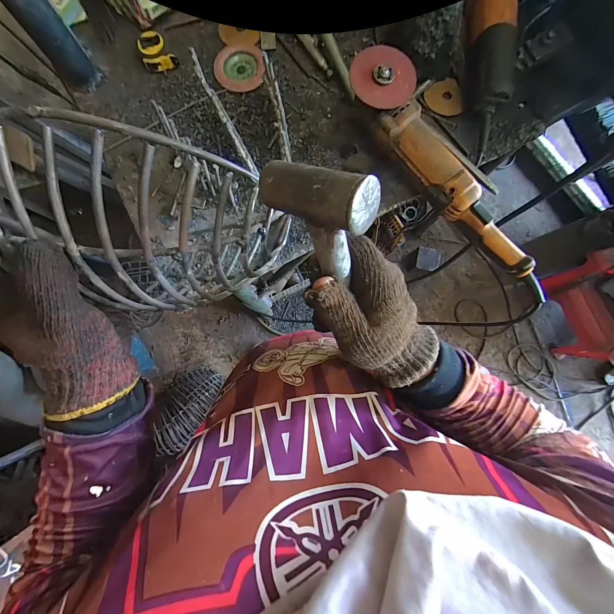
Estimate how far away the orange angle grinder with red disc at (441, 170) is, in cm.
43.2
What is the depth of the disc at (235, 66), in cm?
49.4
